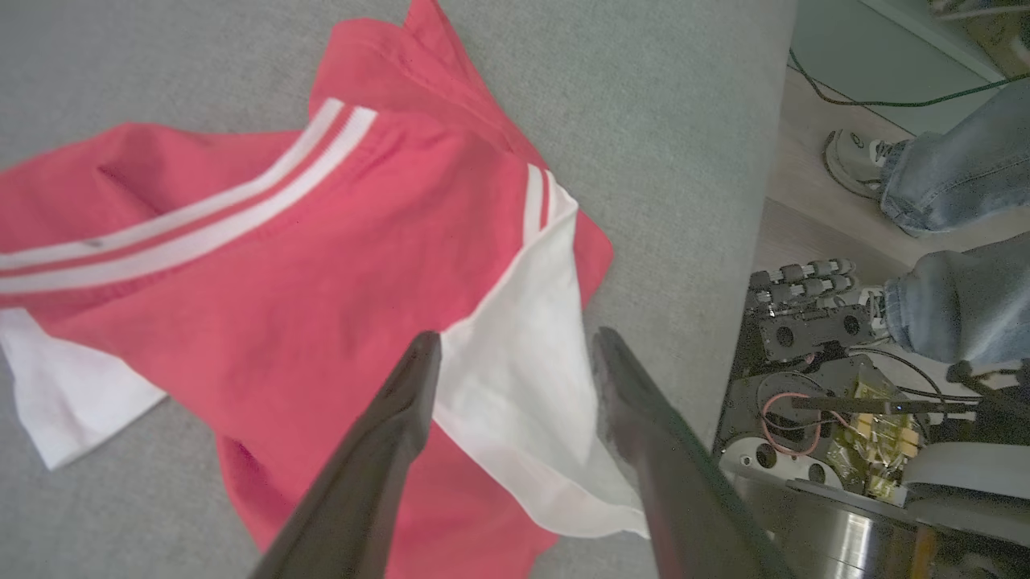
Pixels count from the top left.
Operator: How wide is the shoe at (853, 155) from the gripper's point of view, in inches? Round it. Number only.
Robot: 4
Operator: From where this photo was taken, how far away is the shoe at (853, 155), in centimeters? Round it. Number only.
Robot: 73
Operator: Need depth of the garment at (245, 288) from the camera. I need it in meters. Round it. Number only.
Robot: 0.16
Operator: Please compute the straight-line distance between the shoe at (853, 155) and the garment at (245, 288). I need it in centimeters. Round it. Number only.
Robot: 99
